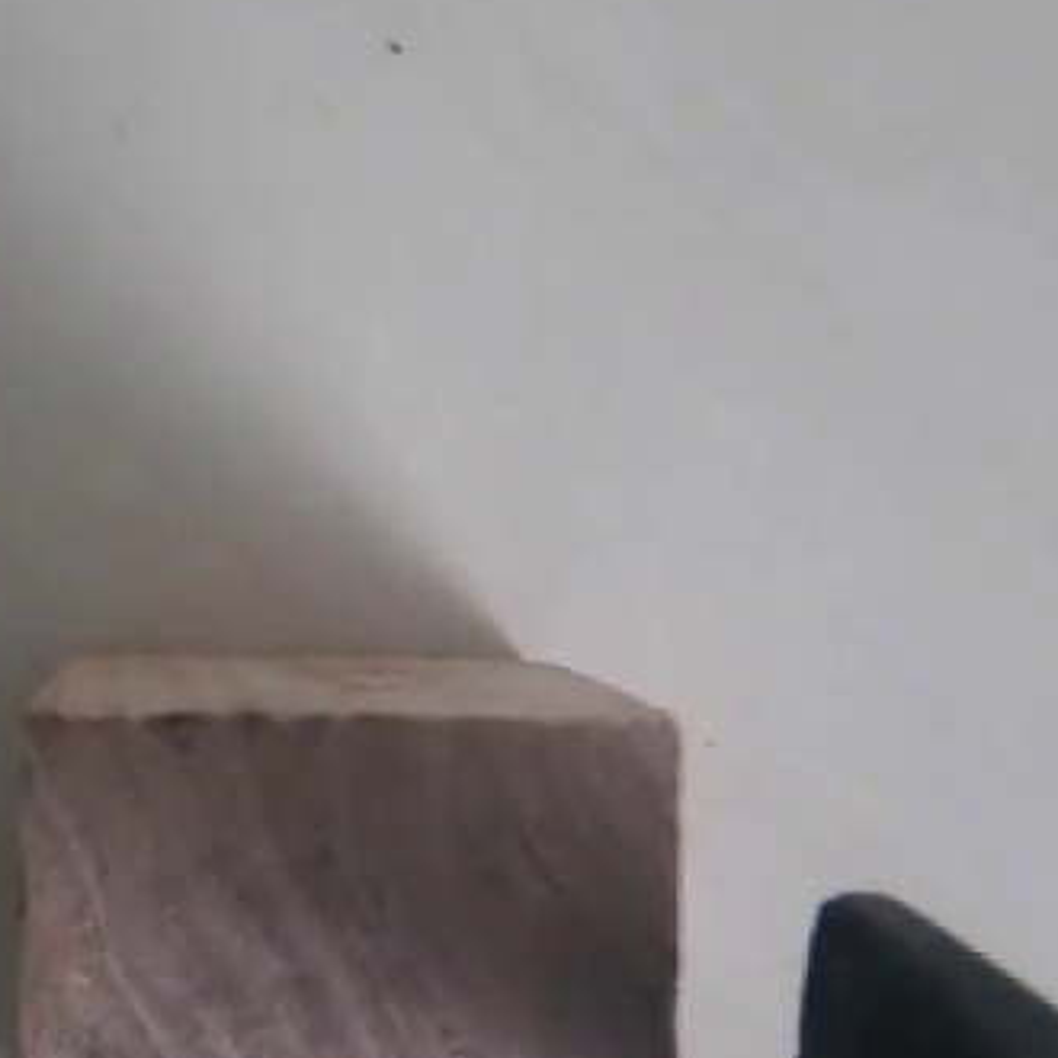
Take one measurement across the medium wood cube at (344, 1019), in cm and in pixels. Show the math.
Physical size ≈ 4.7 cm
Edges: (19, 1016), (670, 1023)
Size in pixels = √((670 - 19)² + (1023 - 1016)²) = 651 px
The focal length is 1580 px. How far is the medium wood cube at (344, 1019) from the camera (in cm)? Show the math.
Depth = focal length · physical size / size in pixels = 1580 · 4.7 / 651 = 11.4 cm
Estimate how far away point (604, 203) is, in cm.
16.7
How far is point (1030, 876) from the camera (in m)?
0.174
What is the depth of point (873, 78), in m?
0.169
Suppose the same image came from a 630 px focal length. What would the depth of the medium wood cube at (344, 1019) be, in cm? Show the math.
Depth = focal length · physical size / size in pixels = 630 · 4.7 / 651 = 4.5 cm
